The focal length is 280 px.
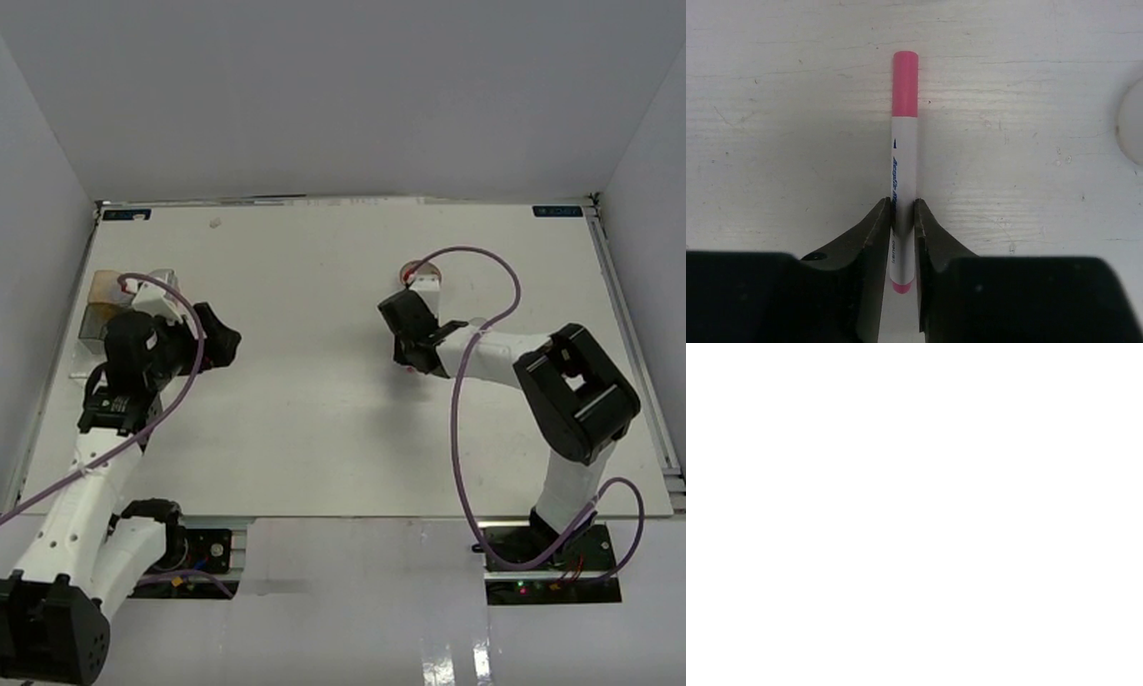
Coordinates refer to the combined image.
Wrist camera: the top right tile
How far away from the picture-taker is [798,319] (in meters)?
0.038

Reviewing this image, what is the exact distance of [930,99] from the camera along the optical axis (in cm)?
14.2

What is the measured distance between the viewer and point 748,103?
0.464 feet

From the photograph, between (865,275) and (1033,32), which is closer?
(865,275)

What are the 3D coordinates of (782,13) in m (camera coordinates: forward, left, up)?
(0.135, 0.065, 0.079)

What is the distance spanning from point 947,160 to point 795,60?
3.59 inches

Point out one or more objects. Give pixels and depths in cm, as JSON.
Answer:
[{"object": "pink-capped marker", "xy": [904, 136], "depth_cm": 13.6}]

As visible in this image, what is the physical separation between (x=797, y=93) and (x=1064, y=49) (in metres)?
0.136

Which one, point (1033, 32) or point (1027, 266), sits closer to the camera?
point (1027, 266)

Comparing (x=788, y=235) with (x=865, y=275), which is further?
(x=788, y=235)

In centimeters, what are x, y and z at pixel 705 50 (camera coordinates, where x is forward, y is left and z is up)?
(13.7, 10.4, 6.2)

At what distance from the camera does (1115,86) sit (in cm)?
14.1

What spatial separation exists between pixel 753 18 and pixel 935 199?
12.8 cm

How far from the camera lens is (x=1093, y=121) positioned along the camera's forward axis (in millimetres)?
144

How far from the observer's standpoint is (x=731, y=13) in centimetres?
13.5

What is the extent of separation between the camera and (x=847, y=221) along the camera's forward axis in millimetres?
151

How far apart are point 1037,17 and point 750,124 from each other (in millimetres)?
154

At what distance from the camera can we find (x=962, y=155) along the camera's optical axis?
0.479ft
